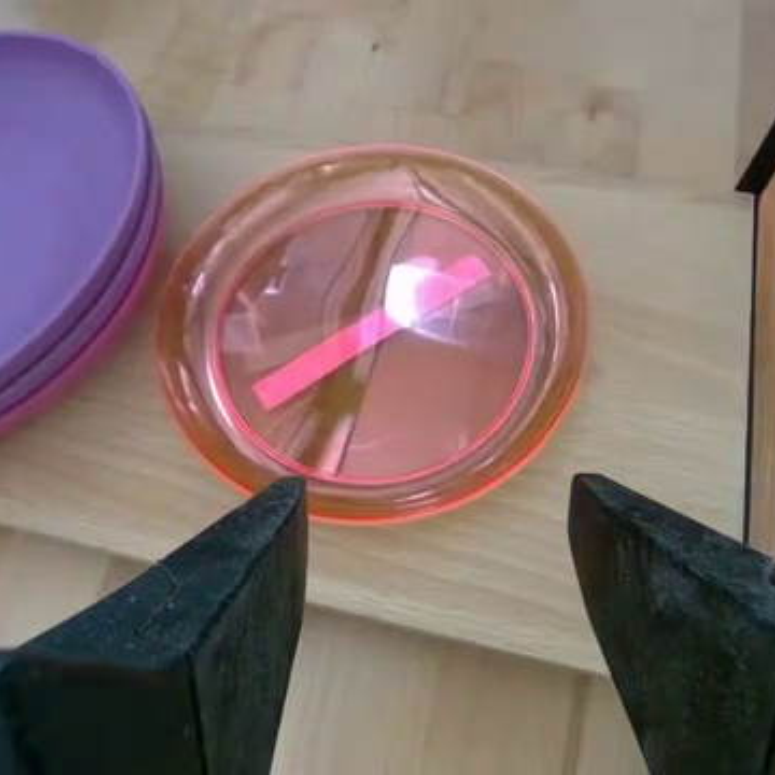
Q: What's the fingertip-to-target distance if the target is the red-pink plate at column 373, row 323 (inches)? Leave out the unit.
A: 6.5
